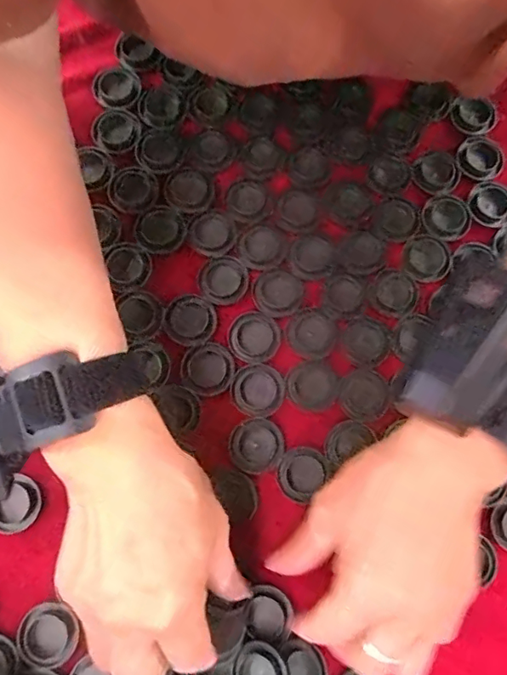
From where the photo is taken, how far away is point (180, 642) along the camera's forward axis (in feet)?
0.70

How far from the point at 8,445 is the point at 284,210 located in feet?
0.72

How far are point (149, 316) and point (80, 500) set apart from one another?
0.422 feet

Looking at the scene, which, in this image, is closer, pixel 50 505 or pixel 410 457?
pixel 410 457

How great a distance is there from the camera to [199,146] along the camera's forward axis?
1.133 ft

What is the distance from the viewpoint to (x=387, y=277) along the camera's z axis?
0.34 m

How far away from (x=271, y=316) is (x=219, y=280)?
42mm

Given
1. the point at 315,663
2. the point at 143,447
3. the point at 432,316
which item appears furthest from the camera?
the point at 432,316

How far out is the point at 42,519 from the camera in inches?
11.64

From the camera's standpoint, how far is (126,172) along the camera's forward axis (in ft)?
1.11

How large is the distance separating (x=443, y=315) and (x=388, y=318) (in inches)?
1.37

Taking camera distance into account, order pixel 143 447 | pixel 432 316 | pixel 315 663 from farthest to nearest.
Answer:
pixel 432 316 > pixel 315 663 > pixel 143 447

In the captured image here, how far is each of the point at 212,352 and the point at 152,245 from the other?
0.08 m

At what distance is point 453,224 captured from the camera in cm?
34.5

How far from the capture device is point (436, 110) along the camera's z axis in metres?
0.36

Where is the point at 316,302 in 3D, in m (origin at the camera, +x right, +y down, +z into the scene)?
(0.041, -0.023, 0.330)

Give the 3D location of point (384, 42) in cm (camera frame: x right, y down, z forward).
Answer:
(6.9, -15.6, 26.7)

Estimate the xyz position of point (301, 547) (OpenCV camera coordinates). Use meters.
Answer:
(0.025, 0.108, 0.259)

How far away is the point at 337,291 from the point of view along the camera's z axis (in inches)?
13.10

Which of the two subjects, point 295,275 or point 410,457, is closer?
point 410,457

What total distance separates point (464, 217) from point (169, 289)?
8.05 inches

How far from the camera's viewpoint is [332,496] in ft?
0.82

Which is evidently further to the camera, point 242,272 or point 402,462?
point 242,272
